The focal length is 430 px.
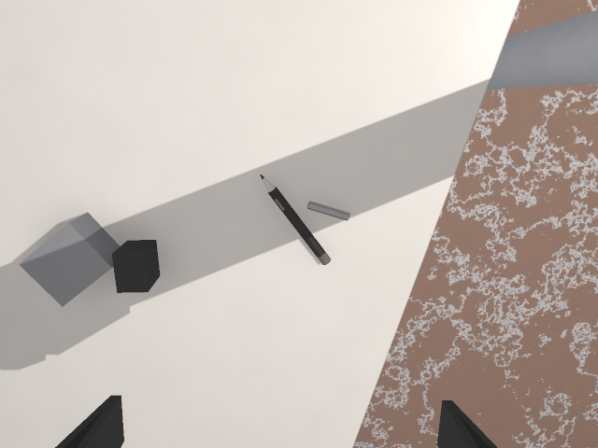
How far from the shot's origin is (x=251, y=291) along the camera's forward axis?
1.505ft

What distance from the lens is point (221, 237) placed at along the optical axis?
0.442m

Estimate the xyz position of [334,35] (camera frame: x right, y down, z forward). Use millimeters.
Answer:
(33, -171, 392)

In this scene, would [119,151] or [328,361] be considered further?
[328,361]

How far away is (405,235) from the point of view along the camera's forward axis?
0.446 metres

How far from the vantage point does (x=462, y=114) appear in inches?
16.29

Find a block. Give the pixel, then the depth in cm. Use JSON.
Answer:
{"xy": [135, 266], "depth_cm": 40.5}

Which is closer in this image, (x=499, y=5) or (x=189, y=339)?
(x=499, y=5)

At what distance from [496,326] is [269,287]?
3.881ft

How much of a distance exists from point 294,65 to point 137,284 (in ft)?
0.828

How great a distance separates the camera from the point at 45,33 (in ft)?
1.264

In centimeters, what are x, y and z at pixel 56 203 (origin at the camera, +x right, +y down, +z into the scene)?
(-24.0, -2.1, 42.8)

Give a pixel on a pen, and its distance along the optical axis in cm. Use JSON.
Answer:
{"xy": [296, 222], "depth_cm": 42.8}

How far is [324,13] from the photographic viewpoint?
0.387m

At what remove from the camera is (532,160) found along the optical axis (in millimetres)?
1250

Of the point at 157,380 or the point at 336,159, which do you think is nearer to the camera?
the point at 336,159

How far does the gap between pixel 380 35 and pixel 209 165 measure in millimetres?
200

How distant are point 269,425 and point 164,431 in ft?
0.402

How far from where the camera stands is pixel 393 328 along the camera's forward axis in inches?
18.70
